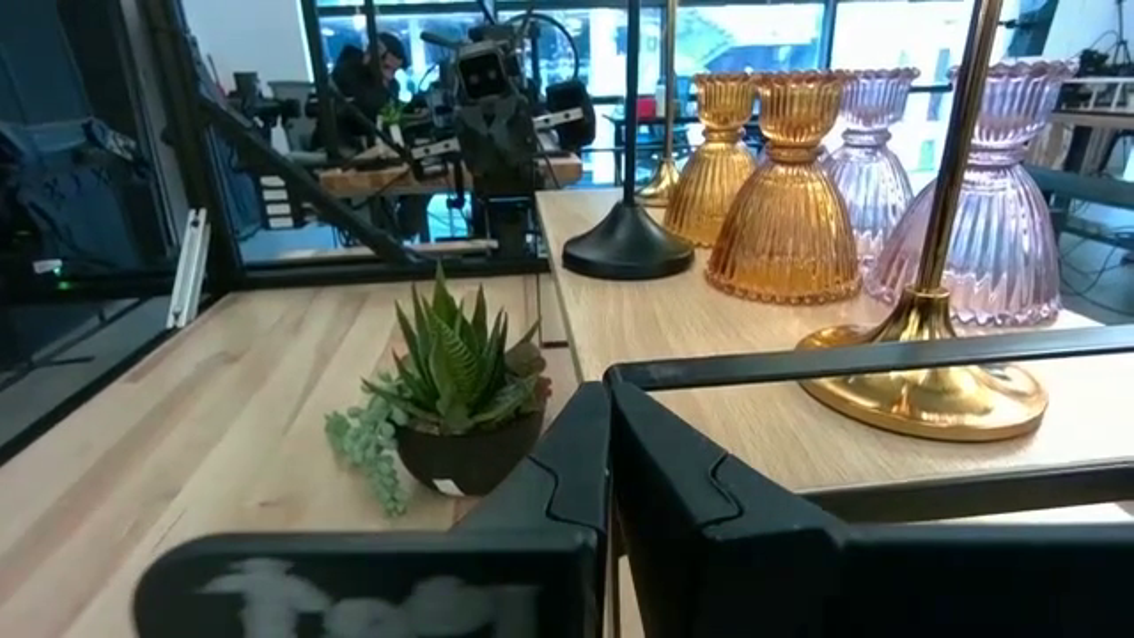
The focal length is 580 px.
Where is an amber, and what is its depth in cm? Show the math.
Position in the image: (782, 263)
Endpoints: (773, 73), (785, 303)
Apparent size = sqrt((785 - 773)^2 + (303 - 73)^2) = 230 px
Physical size: about 9.4 cm
Depth = focal length * physical size / apparent size = 580 * 9.4 / 230 = 23.7 cm
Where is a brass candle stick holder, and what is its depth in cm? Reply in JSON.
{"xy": [963, 401], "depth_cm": 15.1}
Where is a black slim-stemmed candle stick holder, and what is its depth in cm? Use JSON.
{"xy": [628, 248], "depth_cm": 28.1}
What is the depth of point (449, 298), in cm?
31.2
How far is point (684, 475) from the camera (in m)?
0.070
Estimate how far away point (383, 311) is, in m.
0.650
